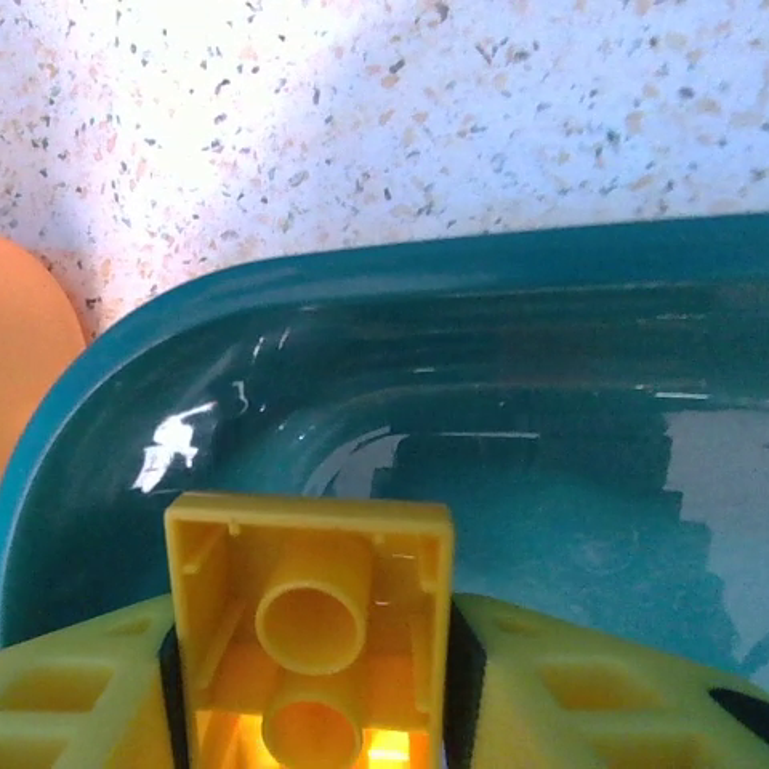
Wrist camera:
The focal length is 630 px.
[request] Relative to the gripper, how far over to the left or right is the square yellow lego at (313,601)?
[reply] left: 0.1 cm
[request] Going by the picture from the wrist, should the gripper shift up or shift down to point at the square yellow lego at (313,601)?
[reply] up
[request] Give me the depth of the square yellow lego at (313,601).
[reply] 7.9 cm
